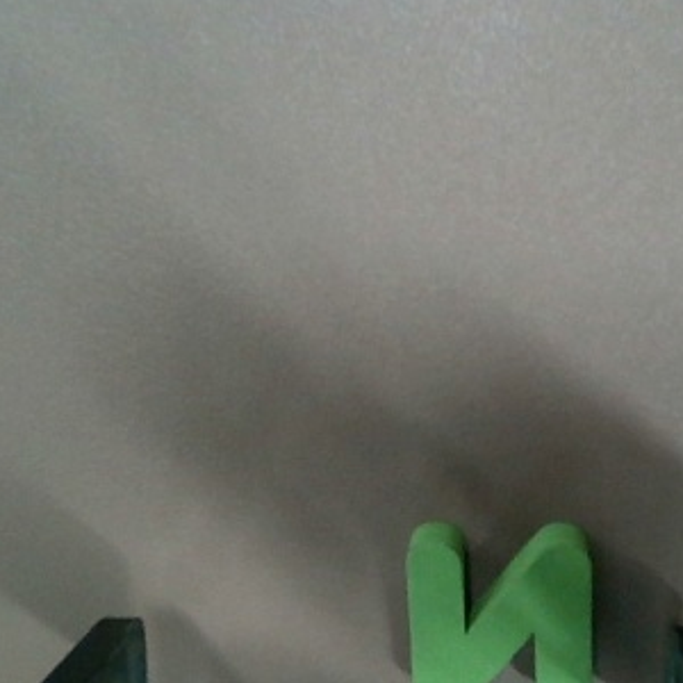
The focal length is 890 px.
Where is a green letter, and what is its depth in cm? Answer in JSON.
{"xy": [463, 647], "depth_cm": 14.5}
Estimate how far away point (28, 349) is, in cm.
14.5
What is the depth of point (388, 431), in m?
0.144
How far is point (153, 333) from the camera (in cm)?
14.3
